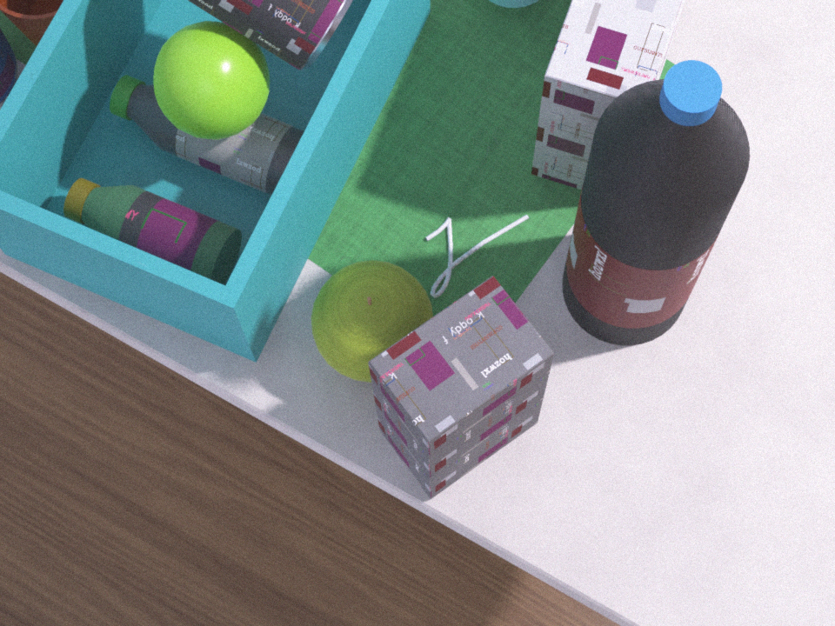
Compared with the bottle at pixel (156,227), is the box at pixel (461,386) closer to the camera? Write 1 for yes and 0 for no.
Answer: 1
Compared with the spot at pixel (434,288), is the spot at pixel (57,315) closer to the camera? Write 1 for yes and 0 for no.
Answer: 0
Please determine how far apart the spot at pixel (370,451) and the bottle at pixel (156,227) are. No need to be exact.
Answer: 21 cm
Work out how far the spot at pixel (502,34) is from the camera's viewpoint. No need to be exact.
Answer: 114 cm
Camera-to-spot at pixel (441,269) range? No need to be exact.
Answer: 108 cm
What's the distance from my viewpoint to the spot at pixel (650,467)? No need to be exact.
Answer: 103 cm
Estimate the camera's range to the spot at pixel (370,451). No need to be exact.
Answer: 104 cm
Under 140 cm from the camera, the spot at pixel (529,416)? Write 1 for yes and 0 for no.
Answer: 1
